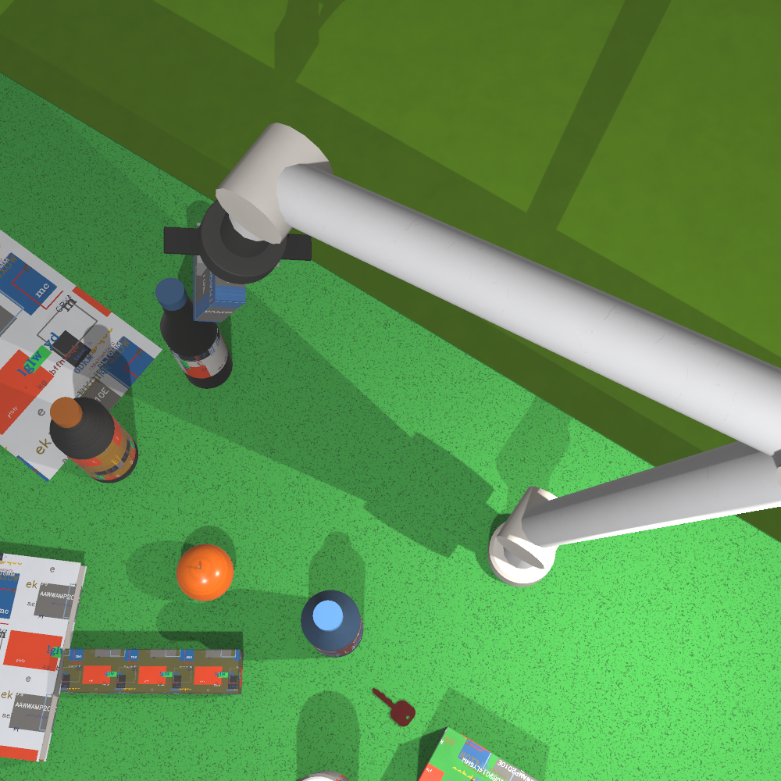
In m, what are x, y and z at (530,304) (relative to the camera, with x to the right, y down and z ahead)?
(0.081, -0.050, 0.627)

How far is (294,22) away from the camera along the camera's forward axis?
261.0 centimetres

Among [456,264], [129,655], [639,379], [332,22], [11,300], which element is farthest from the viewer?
[332,22]

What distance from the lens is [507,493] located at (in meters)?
1.276

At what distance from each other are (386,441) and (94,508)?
1.166 feet

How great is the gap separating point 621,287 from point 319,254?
675mm

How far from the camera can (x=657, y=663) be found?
47.77 inches

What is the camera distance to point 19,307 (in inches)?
53.43

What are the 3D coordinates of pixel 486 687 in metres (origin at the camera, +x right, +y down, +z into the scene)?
(0.108, 0.332, 1.207)

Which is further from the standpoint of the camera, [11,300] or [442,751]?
[11,300]

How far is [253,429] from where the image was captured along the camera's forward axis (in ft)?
4.278

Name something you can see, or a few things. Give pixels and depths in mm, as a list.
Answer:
- box (152, 671): 1181 mm

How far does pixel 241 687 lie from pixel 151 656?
0.106 meters

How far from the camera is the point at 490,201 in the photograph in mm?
2453

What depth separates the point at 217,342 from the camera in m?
1.229

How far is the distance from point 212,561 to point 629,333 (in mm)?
721

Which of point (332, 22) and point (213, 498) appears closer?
point (213, 498)

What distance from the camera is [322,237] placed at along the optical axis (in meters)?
0.721
